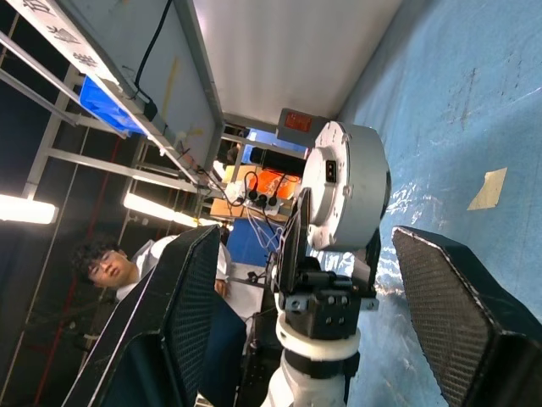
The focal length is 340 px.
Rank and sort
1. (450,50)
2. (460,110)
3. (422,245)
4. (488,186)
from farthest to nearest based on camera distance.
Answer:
(450,50) → (460,110) → (488,186) → (422,245)

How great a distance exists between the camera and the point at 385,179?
172 millimetres

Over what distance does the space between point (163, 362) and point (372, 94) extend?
660mm

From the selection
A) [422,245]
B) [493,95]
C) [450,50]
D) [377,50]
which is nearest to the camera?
[422,245]

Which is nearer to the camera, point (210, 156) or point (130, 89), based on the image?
point (130, 89)

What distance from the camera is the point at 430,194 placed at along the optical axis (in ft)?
0.967

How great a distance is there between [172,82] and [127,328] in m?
0.714

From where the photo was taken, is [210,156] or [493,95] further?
[210,156]

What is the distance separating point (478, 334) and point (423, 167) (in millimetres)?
292

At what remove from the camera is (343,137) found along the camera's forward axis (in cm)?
17.8

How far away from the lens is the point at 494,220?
20.4 centimetres

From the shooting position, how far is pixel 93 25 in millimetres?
397

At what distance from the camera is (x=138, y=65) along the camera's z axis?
52.6cm

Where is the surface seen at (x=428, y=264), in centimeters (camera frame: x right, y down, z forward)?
(4.1, 1.6, 8.4)

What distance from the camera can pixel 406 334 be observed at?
26.3cm

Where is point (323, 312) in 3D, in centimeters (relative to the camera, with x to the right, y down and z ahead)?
(3.6, 7.0, 21.6)

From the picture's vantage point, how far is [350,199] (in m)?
0.168

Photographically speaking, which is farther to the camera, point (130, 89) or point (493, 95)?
point (130, 89)

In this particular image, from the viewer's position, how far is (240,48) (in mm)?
864

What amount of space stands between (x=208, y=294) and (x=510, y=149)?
0.218 m

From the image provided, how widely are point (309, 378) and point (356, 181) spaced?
15.4cm

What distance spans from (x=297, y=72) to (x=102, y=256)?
35.50 inches

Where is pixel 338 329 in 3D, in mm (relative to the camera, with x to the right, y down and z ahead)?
(47, 84, 223)
